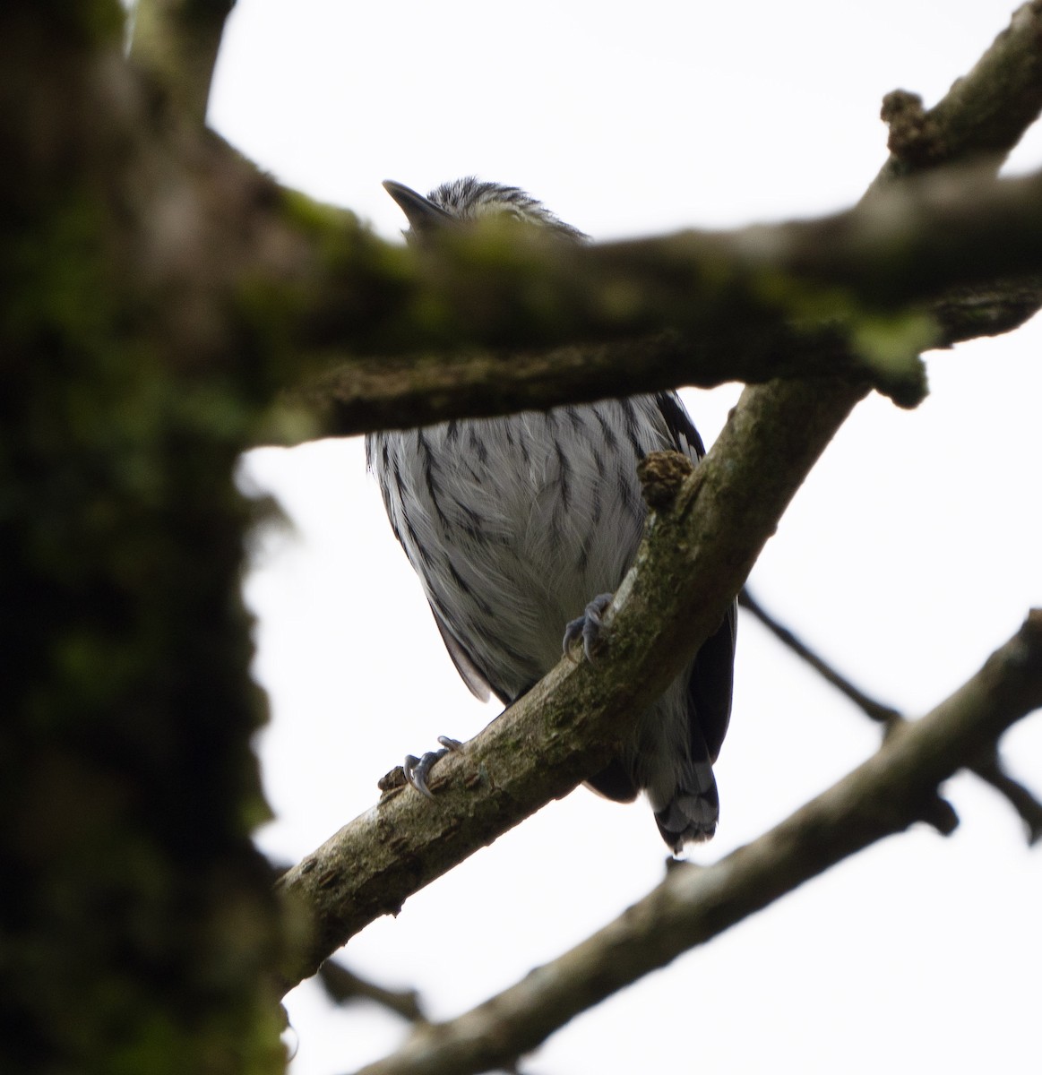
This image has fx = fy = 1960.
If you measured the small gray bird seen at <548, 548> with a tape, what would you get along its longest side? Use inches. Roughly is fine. 7in
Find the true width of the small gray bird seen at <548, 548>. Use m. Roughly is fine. 0.07m
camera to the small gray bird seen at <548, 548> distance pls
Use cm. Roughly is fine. 45cm
